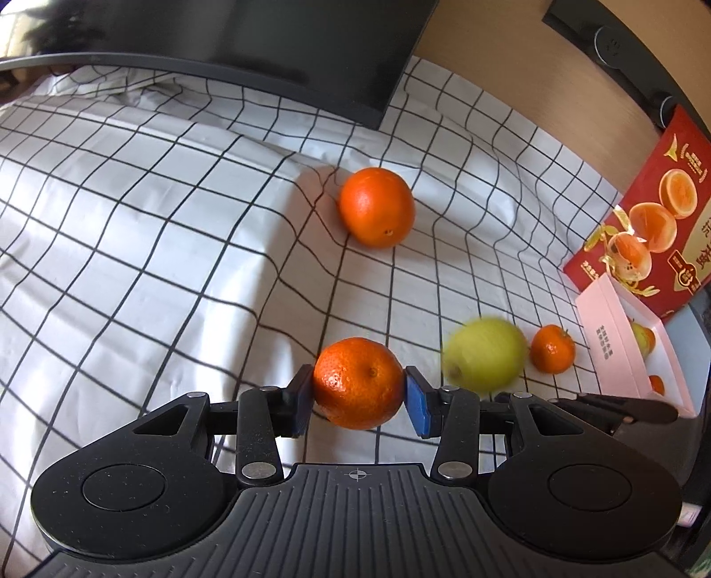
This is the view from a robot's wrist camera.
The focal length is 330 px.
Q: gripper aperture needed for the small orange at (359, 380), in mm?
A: 37
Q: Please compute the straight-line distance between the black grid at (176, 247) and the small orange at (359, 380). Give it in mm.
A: 150
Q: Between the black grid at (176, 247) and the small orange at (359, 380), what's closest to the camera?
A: small orange
